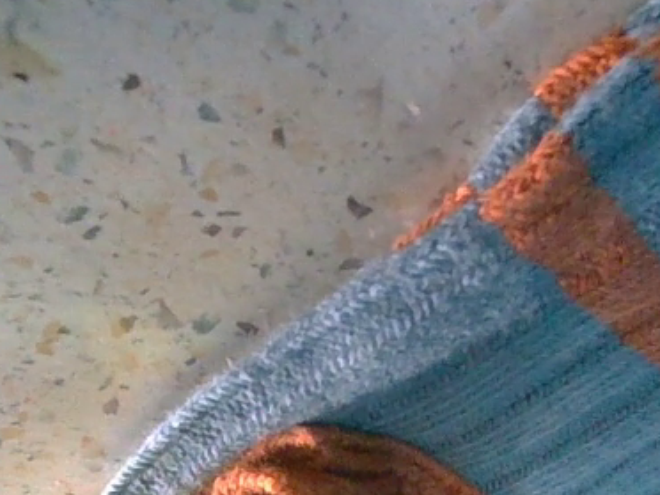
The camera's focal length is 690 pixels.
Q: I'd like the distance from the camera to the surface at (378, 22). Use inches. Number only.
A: 2.4
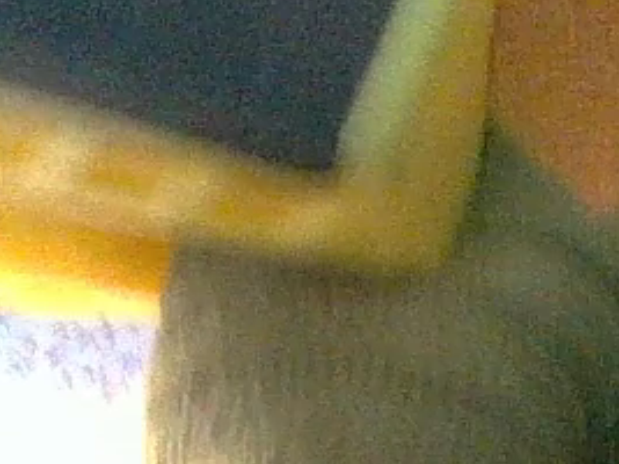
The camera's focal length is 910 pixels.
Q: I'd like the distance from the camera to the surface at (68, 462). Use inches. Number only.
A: 6.4
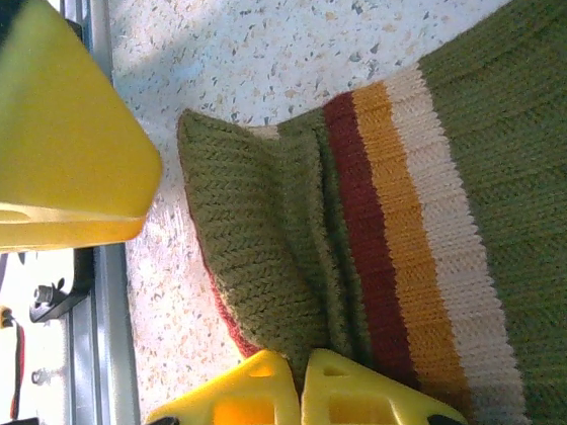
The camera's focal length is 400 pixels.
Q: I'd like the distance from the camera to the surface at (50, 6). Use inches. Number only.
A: 2.5
